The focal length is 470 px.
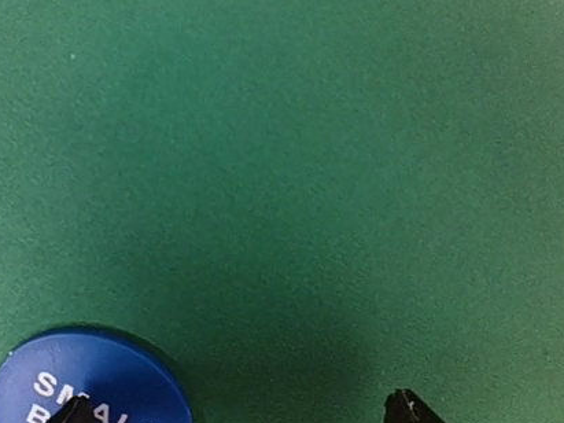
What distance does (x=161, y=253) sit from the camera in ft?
0.312

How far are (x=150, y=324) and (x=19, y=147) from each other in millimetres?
47

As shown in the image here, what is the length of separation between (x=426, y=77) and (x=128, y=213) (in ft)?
0.231

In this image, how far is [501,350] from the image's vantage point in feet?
0.372

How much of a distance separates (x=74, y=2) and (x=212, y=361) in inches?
3.26

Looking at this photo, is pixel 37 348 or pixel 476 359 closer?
pixel 37 348

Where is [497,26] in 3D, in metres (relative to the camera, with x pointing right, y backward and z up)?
(0.053, -0.100, 0.043)

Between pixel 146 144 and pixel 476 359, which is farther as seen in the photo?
pixel 476 359

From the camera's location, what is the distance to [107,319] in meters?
0.095

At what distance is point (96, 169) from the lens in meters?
0.090

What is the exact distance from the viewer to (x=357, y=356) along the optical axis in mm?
106

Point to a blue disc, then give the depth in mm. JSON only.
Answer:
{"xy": [104, 386], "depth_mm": 94}

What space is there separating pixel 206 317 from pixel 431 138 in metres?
0.063

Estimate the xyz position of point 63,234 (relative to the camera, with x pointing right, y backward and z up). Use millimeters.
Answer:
(-45, -91, -5)

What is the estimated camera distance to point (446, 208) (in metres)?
0.104

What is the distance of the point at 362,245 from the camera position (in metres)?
0.102

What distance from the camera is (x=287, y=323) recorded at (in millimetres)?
102
